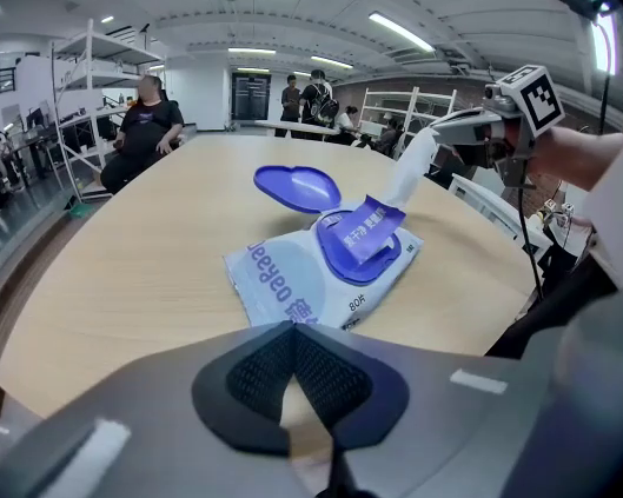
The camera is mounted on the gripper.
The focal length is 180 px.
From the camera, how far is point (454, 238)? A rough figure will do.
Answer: Judging by eye, point (454, 238) is 31 centimetres from the camera.
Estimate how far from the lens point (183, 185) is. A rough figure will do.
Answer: The distance between the camera and point (183, 185) comes out to 27 centimetres.
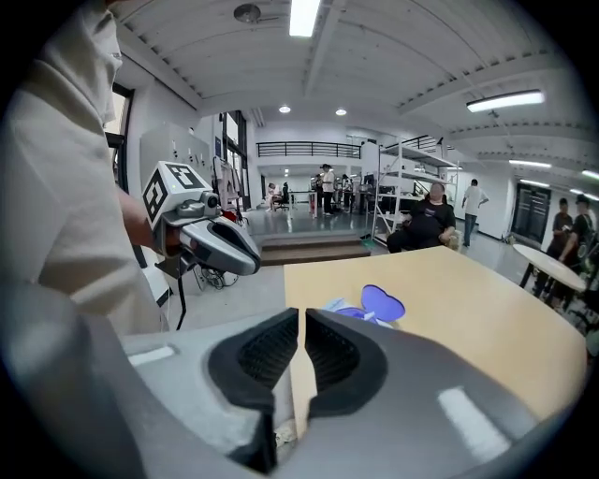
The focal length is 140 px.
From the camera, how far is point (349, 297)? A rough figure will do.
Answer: Judging by eye, point (349, 297) is 39 centimetres from the camera.
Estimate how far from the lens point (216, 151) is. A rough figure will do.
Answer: The distance between the camera and point (216, 151) comes out to 271 centimetres.
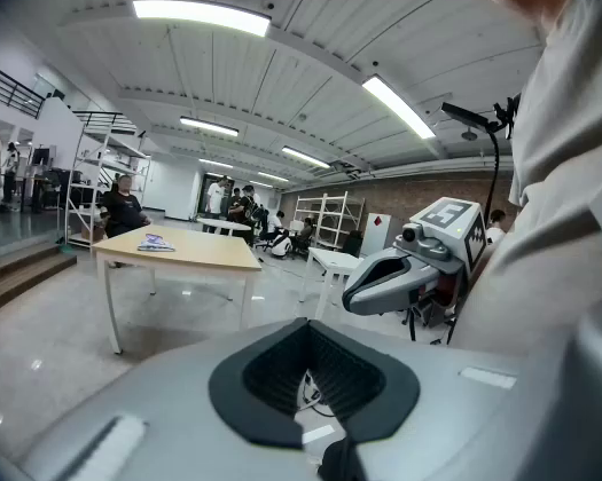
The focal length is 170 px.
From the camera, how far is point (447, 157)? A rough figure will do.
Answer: Judging by eye, point (447, 157) is 250 centimetres from the camera.
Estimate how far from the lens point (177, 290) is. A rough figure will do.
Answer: The distance between the camera and point (177, 290) comes out to 183 centimetres.
